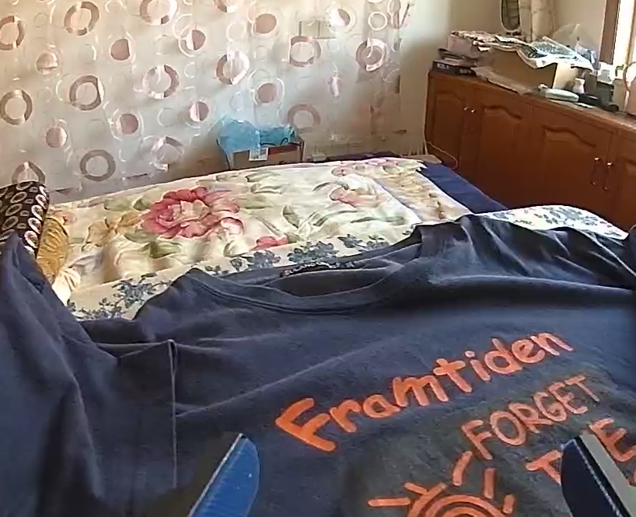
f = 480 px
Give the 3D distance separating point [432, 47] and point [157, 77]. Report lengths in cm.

128

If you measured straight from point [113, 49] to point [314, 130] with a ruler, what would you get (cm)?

98

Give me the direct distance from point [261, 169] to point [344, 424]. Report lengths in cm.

129

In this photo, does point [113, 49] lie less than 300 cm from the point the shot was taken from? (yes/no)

yes

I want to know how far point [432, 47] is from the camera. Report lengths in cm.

214

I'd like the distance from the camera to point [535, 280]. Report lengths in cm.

34

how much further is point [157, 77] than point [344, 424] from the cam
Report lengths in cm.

158

